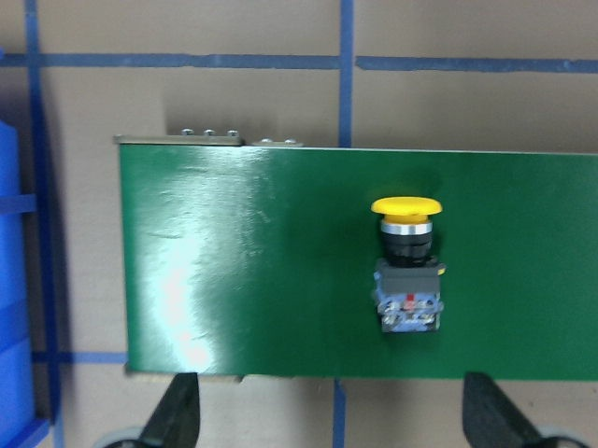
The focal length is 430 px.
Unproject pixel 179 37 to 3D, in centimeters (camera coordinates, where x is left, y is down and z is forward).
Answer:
(9.2, -14.2, 32.7)

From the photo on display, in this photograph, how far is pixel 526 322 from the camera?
28.4cm

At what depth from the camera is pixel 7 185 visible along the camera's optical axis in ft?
1.060

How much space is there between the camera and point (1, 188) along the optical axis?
0.316 m

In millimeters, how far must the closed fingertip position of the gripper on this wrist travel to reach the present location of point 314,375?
135

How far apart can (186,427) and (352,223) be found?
173 mm

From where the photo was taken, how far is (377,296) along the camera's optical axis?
0.274m

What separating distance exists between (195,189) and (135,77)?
122 millimetres

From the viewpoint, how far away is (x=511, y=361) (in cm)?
28.6

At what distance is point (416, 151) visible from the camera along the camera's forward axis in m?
0.270

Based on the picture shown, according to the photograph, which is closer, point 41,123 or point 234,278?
point 234,278

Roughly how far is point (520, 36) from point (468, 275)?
18.9 cm

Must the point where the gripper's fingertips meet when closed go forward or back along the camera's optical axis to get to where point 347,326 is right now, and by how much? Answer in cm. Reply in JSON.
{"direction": "forward", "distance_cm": 12.5}

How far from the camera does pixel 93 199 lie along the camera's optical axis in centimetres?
34.4

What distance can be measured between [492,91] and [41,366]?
426 millimetres

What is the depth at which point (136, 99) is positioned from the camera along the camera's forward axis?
1.093 feet

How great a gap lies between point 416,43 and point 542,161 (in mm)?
128

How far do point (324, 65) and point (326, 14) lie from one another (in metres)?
0.037

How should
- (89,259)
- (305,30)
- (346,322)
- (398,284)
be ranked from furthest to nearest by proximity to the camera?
(89,259)
(305,30)
(346,322)
(398,284)

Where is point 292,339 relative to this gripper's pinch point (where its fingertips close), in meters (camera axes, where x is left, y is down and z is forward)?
(0.018, 0.018, 0.126)

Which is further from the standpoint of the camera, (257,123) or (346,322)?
(257,123)

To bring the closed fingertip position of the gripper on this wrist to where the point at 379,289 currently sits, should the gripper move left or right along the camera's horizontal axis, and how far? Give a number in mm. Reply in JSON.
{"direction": "right", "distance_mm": 37}

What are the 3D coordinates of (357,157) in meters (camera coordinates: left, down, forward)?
(-0.035, -0.043, 0.271)

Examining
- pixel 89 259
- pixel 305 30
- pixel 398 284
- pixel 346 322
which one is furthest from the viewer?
pixel 89 259

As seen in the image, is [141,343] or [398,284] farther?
[141,343]

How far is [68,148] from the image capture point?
33.9 cm

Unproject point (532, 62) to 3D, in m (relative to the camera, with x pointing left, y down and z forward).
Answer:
(-0.175, -0.124, 0.327)
